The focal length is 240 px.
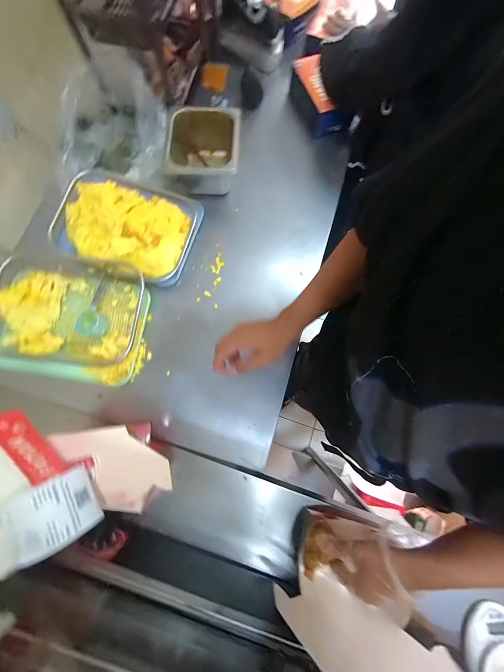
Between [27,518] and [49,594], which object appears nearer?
[27,518]

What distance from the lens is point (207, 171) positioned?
502mm

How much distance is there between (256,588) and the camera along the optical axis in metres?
0.422

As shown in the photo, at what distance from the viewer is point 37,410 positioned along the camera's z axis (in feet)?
1.602

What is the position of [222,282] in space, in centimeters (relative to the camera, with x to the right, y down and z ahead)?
(-6.6, -12.3, 55.7)

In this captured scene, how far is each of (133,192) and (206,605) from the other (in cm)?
76.4

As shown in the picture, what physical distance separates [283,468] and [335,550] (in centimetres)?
67.0

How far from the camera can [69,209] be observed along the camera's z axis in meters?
0.522

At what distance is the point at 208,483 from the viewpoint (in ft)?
1.673

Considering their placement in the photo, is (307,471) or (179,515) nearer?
(179,515)

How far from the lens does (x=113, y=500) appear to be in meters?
0.393

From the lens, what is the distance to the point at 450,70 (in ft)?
1.682

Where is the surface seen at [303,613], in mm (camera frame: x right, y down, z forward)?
(78, 421, 369)

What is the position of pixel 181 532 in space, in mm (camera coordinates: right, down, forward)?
(-139, 390, 484)

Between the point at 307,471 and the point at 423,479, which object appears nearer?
the point at 423,479

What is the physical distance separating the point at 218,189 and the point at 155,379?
462 mm

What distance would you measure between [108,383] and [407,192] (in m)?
0.832

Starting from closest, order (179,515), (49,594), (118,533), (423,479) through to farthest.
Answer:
(423,479)
(49,594)
(118,533)
(179,515)

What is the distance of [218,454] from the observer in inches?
18.98

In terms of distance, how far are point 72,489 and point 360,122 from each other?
932 mm

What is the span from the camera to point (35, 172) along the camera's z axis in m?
0.653

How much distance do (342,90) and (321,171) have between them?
0.518 feet

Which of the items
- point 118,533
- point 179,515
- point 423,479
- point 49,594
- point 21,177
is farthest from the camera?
point 21,177
